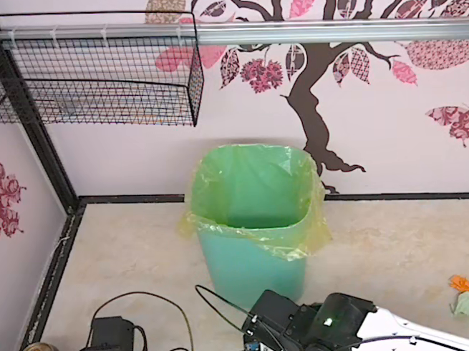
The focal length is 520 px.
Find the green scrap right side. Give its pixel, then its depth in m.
(466, 304), 1.030 m
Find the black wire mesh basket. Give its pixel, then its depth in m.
(148, 80), 0.814 m
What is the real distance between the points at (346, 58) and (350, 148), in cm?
23.0
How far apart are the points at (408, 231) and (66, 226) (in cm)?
81.1
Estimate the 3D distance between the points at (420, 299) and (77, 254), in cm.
74.5
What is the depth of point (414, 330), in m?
0.541
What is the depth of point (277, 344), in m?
0.614
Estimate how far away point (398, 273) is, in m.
1.109
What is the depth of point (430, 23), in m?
0.957
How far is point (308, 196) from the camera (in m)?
0.881
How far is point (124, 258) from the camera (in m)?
1.130
